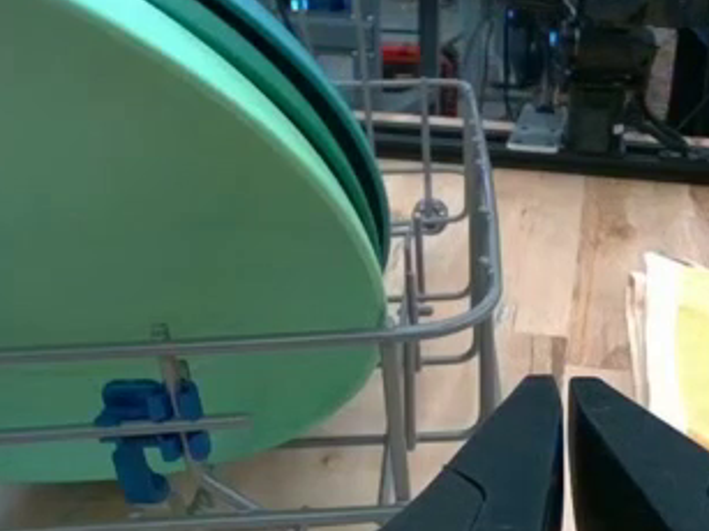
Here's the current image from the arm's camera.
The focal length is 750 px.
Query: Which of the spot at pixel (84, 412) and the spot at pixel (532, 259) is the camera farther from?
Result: the spot at pixel (532, 259)
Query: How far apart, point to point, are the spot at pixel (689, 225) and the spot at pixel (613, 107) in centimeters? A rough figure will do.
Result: 16 cm
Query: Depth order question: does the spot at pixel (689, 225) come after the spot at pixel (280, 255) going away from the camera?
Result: yep
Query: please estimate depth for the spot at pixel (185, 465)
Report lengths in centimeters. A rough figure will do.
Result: 24 cm
